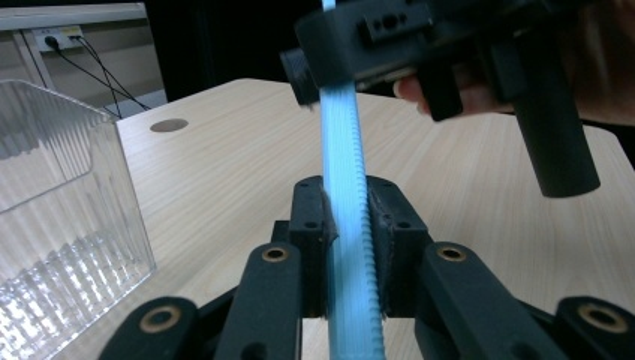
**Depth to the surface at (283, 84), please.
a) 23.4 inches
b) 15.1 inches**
a

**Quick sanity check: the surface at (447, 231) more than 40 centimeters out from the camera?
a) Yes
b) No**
b

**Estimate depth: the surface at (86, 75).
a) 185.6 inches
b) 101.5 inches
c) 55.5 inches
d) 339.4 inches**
c

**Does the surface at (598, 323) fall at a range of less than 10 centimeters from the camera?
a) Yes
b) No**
a

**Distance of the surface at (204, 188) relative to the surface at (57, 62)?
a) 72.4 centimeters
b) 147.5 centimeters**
b

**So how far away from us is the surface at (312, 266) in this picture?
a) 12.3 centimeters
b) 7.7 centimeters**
b

